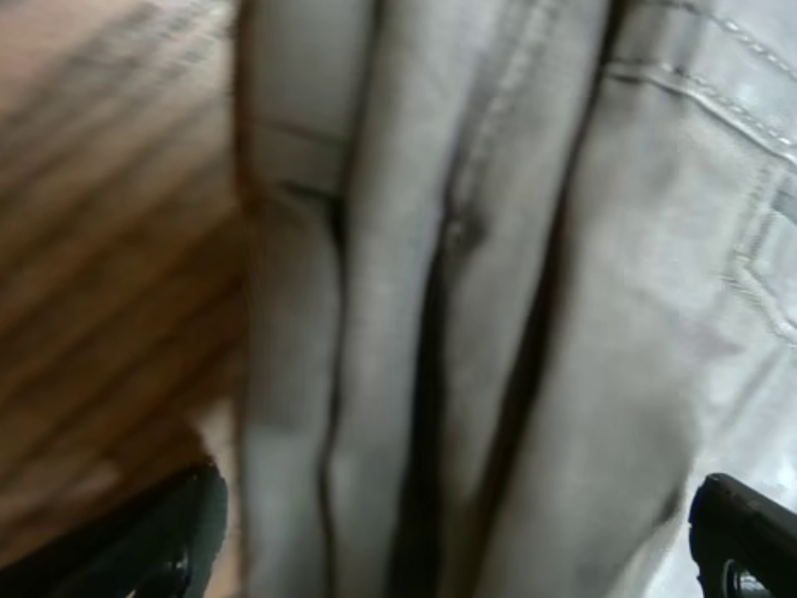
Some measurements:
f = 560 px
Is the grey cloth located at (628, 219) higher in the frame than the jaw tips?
yes
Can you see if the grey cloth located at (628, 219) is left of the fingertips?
no
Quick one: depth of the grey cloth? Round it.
~0.13 m
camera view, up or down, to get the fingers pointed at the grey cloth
up
